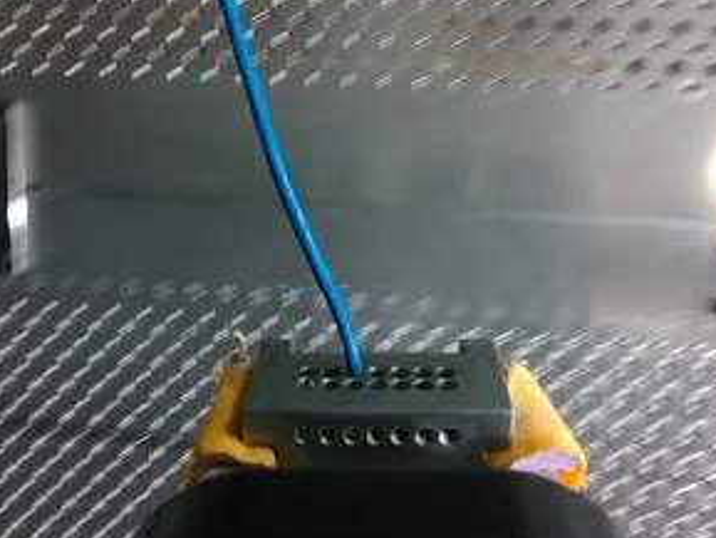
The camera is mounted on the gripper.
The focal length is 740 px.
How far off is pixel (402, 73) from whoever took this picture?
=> 412 millimetres.
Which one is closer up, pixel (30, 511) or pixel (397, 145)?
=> Pixel (397, 145).
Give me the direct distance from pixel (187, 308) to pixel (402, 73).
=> 189 millimetres.
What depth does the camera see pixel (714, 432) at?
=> 429 millimetres.
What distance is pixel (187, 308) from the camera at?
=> 455 millimetres.
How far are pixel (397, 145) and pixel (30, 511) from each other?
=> 341 millimetres.
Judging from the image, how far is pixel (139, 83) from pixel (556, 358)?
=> 288 millimetres.
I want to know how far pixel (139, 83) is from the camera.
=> 432 millimetres.
